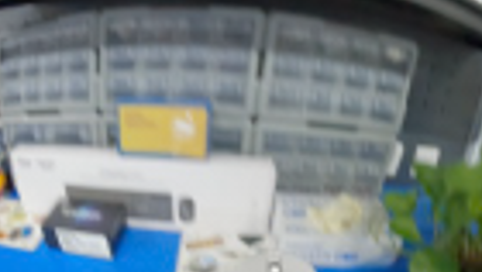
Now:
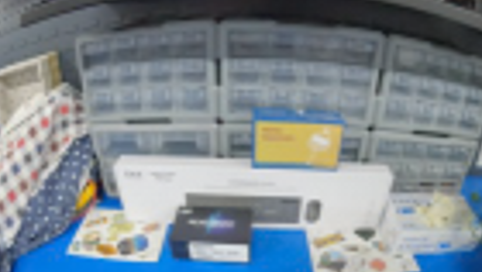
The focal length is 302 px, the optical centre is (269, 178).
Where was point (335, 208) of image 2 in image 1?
[210, 206]
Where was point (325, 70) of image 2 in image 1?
[198, 54]
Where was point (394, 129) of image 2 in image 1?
[283, 119]
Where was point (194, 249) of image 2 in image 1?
[62, 239]
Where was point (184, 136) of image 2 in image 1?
[70, 127]
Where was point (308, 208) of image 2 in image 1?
[180, 205]
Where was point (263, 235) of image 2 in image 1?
[136, 234]
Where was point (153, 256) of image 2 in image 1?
[31, 244]
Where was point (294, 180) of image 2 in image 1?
[162, 172]
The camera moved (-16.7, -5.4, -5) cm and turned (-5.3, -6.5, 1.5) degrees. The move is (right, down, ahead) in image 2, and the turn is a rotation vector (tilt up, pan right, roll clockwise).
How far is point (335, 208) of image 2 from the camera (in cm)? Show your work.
Same point in image 1: (210, 206)
Lens distortion: small
Without the rotation = (210, 206) rotated by (5.3, 6.5, -1.5) degrees = (246, 179)
Parallax in x = 246 - 335 = -89 px
Pixels from centre = 246 - 269 = -23 px
Depth = (focal length × move right - pixels from centre × move ahead) / parallax = (302 × (-16.7) - (-23) × (-5)) / (-89) = (-5043.4 - 115) / (-89) = -5158.4 / (-89) = 58.0 cm
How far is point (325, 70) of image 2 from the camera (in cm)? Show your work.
Same point in image 1: (198, 54)
Lens distortion: too large to triangulate
Depth by eye ≈ 49.1 cm
